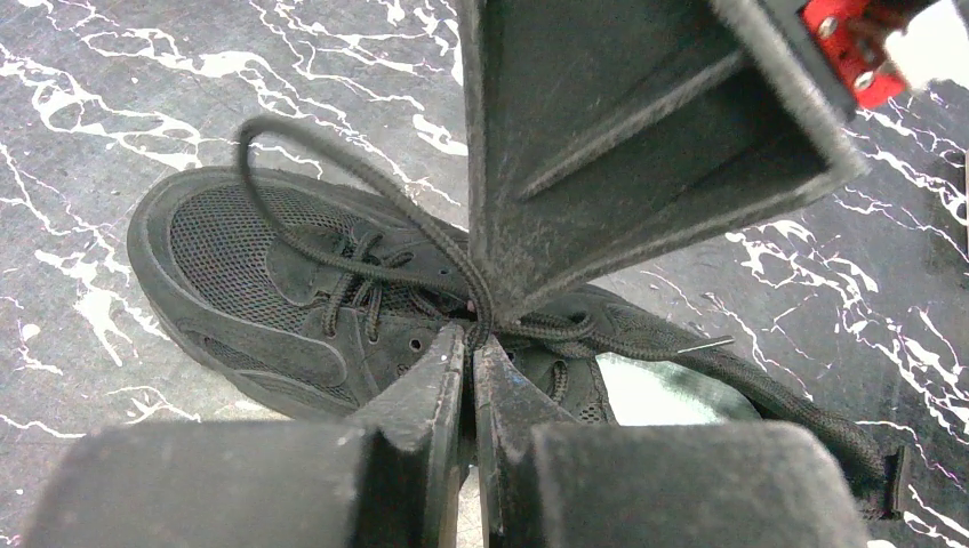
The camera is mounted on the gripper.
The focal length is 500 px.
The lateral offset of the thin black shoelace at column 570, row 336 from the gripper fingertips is 1.2 inches right.
